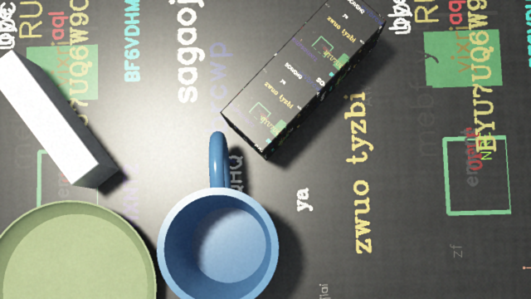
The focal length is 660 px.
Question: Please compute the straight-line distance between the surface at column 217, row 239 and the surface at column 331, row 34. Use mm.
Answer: 169

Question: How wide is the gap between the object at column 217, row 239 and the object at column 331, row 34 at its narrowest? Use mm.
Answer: 8

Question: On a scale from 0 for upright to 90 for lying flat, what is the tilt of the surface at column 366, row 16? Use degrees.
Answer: 90

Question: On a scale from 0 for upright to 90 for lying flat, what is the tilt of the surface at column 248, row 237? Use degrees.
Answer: 90

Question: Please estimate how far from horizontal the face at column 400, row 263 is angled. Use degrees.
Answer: 0

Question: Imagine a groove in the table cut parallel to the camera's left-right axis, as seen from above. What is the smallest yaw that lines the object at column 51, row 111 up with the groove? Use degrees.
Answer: 52

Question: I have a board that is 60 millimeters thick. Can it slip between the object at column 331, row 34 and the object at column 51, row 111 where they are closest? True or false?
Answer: True

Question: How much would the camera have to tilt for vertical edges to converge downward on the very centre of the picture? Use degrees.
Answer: 7

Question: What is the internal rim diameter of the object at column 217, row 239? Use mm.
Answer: 68

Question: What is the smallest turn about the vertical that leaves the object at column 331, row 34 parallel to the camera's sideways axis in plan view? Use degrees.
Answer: 47

